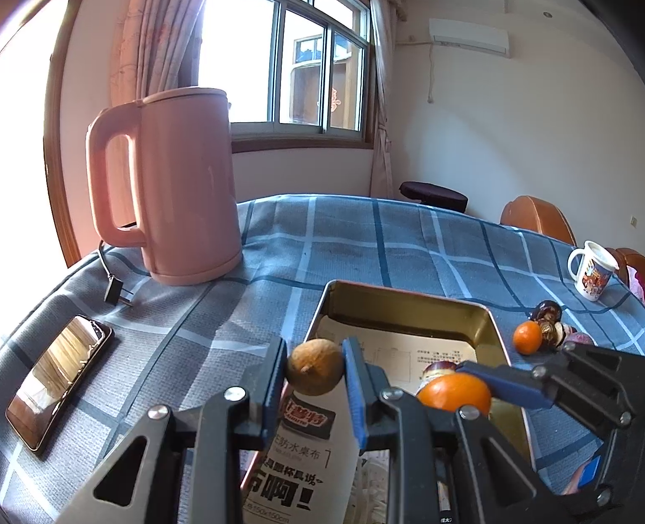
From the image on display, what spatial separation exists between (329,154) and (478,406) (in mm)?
1811

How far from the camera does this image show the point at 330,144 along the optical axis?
65.66 inches

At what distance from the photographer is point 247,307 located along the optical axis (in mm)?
246

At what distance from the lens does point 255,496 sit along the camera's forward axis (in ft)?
0.28

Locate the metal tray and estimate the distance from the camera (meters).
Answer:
(410, 301), 0.212 meters

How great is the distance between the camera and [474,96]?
1707 mm

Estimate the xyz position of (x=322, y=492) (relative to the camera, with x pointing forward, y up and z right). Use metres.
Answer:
(0.099, -0.126, 0.002)

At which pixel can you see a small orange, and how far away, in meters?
[527,337], 0.189 meters

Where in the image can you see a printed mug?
[591,275]

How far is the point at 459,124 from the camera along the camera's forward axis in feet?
6.29

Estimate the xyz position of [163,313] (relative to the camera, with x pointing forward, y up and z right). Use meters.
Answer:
(0.222, -0.050, -0.161)

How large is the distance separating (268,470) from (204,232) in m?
0.25

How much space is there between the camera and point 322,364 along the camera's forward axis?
0.326 feet

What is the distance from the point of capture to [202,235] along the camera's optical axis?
273mm

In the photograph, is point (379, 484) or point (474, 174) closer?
point (379, 484)

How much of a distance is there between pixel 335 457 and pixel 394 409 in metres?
0.09

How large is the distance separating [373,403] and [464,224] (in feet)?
1.36

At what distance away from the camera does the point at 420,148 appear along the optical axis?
87.76 inches

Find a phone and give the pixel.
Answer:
(59, 377)

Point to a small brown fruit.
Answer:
(315, 366)

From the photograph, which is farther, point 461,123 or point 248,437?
point 461,123

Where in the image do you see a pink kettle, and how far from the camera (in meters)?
[182,186], 0.241 meters
